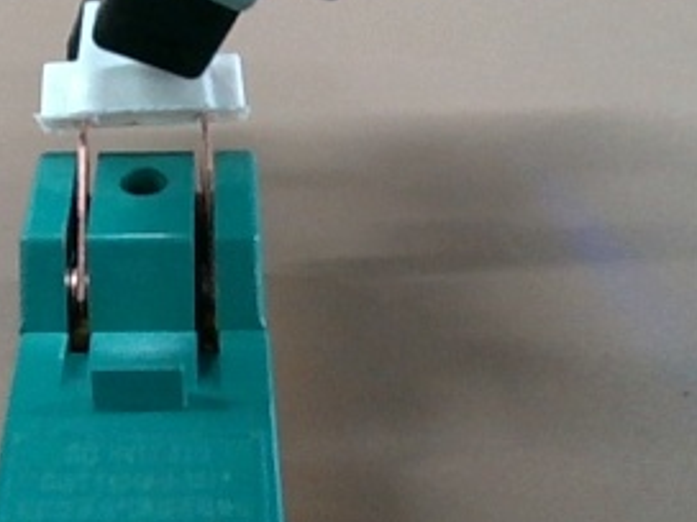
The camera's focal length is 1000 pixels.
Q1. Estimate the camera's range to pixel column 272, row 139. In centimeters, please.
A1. 27.6 centimeters

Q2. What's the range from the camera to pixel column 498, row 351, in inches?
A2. 8.7 inches

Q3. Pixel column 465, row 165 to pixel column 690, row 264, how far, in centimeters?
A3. 6.1 centimeters

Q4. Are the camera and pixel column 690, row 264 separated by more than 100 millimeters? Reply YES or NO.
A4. YES

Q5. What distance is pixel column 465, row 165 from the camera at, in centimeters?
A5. 27.4 centimeters

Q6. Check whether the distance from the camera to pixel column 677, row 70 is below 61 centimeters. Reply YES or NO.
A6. YES

